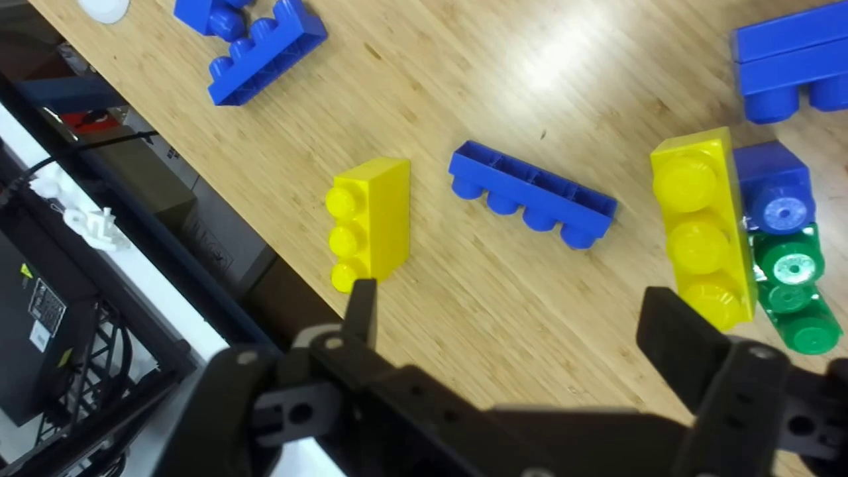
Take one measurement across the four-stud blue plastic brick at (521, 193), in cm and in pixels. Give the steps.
Real size ≈ 13.1 cm
Edge pixels: (450, 164), (608, 229)
Apparent size = √((608 - 450)² + (229 - 164)²) = 171 px
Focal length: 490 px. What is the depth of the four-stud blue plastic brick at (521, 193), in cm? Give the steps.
Distance from the camera = focal length × real size / apparent size = 490 × 13.1 / 171 = 37.5 cm
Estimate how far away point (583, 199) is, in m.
0.38
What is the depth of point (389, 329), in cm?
53.9
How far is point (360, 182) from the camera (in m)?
0.38
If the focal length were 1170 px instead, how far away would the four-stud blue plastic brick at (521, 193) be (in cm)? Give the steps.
Distance from the camera = focal length × real size / apparent size = 1170 × 13.1 / 171 = 89.6 cm
